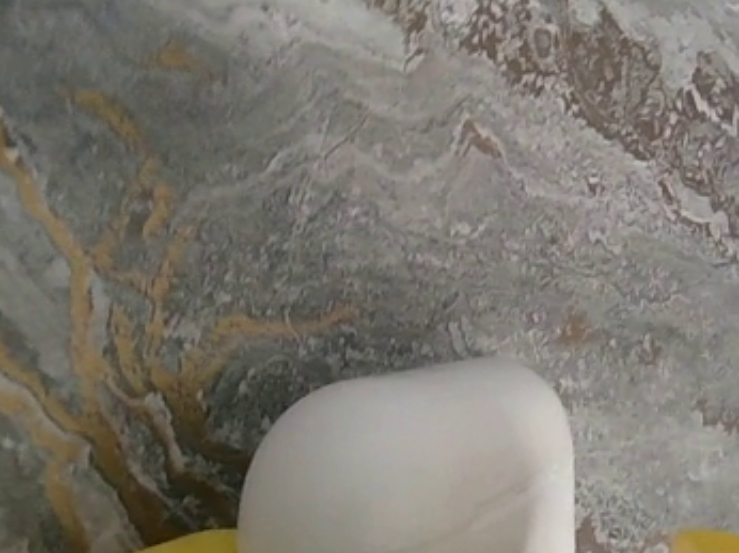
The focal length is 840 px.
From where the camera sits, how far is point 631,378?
0.16 metres

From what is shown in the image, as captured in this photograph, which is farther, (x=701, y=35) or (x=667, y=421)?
(x=701, y=35)

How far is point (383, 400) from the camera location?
0.313ft

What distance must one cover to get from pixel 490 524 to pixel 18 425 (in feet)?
0.17

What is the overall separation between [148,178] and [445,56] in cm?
5.7

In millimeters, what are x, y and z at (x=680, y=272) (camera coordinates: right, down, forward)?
(67, -1, 177)

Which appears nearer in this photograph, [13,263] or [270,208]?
[13,263]

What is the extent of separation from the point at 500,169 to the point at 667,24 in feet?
0.23

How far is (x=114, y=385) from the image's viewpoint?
0.319ft

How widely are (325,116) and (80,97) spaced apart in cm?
3.5

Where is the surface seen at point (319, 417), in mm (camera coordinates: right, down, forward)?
(-5, 15, 91)

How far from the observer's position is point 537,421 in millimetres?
107

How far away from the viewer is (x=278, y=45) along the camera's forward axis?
0.379 feet

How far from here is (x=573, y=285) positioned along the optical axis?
0.500 ft

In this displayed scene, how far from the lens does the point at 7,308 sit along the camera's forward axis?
0.298ft

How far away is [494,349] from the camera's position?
0.14 metres

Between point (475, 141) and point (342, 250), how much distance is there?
0.04 meters

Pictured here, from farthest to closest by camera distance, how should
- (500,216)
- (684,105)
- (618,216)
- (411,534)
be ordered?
(684,105) → (618,216) → (500,216) → (411,534)

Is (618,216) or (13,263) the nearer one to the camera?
(13,263)

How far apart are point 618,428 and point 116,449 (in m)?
0.10

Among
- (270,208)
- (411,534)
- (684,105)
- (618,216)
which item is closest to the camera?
(411,534)

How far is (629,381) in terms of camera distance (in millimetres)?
161

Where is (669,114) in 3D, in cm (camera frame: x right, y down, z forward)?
(6.6, -3.6, 18.0)
